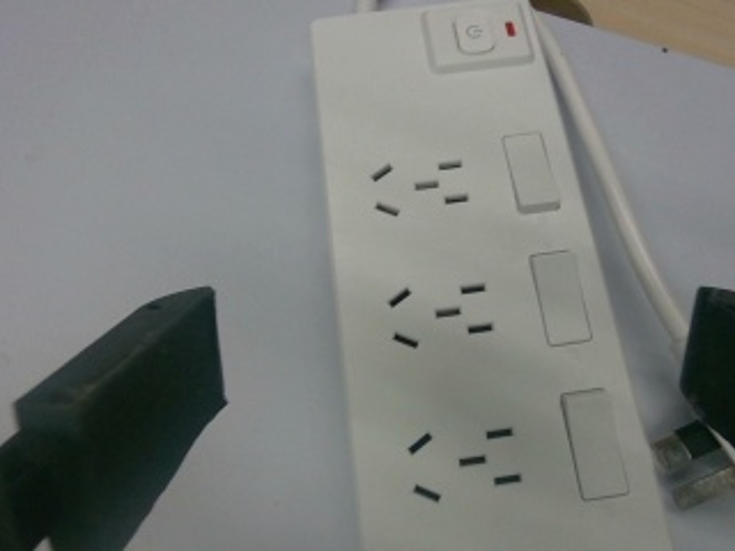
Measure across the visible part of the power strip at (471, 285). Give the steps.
True size ≈ 8.3 cm
Endpoints: (339, 299), (599, 272)
Size in the image = sqrt((599 - 339)^2 + (299 - 272)^2) = 261 px
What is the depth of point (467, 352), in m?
0.153
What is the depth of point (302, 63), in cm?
21.4
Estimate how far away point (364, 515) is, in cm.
14.1
